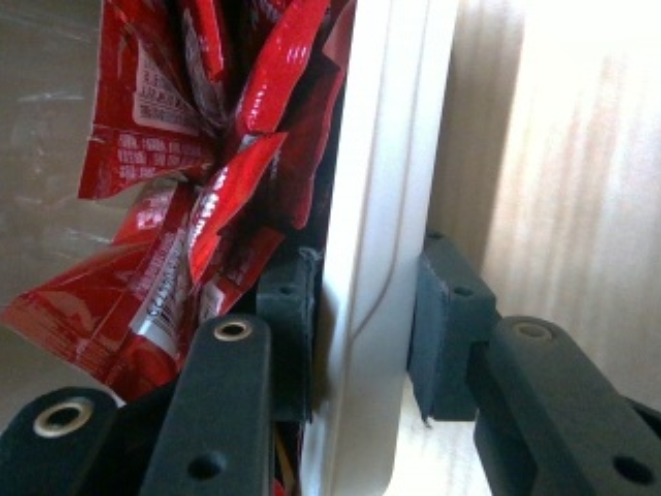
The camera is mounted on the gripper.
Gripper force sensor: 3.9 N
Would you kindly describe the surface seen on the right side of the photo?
It is a light, wood-grained surface.

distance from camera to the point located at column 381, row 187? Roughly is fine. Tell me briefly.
Looks like 8cm.

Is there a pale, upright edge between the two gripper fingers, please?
Yes, there is.

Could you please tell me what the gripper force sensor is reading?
The gripper force sensor is reading 3.9 N.

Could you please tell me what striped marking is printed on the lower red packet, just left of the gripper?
A barcode

